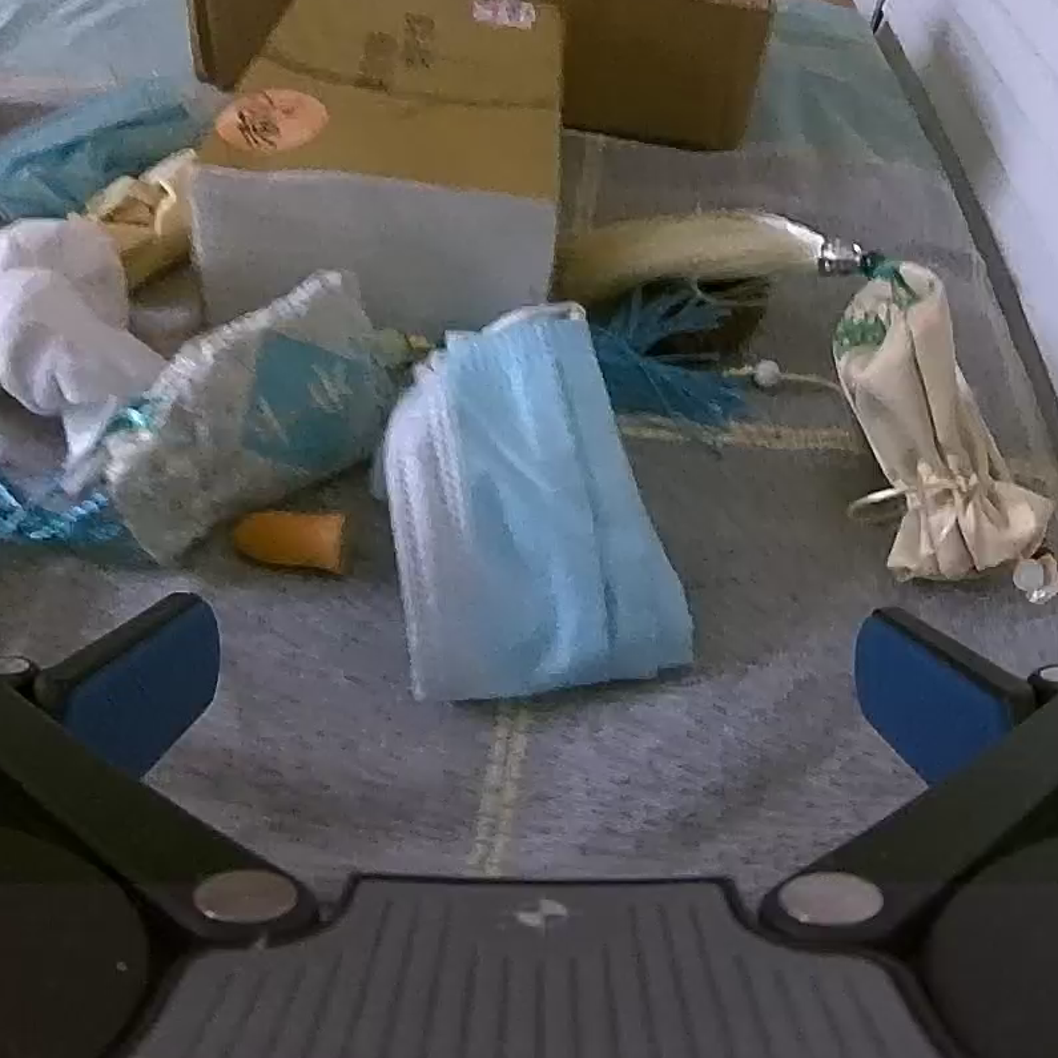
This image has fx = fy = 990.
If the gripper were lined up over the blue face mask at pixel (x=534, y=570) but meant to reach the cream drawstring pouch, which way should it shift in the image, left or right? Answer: Right
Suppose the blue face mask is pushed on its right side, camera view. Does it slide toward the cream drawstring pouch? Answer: No
